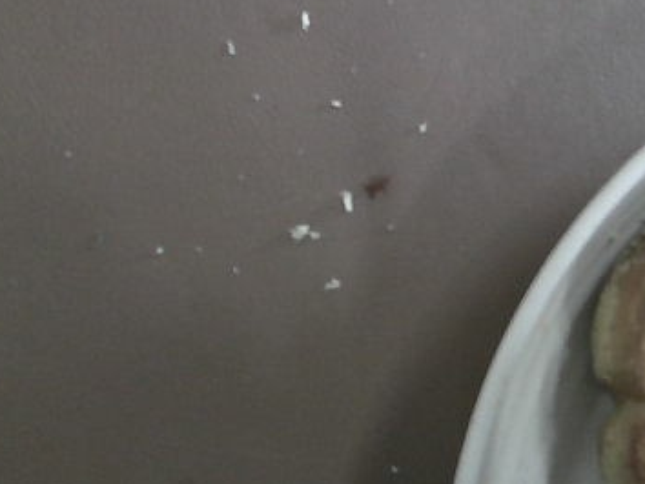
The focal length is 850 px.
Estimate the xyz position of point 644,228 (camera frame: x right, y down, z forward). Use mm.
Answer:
(58, -2, 148)

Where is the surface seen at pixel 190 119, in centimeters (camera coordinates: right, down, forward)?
(-2.3, -2.2, 15.1)

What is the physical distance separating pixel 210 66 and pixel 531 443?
0.293 feet

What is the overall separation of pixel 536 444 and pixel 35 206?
0.322ft

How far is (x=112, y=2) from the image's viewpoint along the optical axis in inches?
5.83

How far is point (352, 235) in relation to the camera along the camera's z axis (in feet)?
0.514

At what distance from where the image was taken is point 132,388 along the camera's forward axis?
0.154 meters

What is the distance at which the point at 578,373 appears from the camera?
15.5 cm

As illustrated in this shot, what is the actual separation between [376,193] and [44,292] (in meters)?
0.060

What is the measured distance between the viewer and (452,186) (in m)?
0.158

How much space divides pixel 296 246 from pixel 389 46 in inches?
1.60

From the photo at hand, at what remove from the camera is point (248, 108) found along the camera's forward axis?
0.500 feet

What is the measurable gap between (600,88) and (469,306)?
0.164ft

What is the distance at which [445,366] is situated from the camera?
161mm

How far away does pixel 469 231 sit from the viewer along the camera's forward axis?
159 millimetres

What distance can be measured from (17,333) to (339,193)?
0.060m

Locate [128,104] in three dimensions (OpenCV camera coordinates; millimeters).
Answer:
(-33, -24, 150)

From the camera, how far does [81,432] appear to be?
15.3 cm
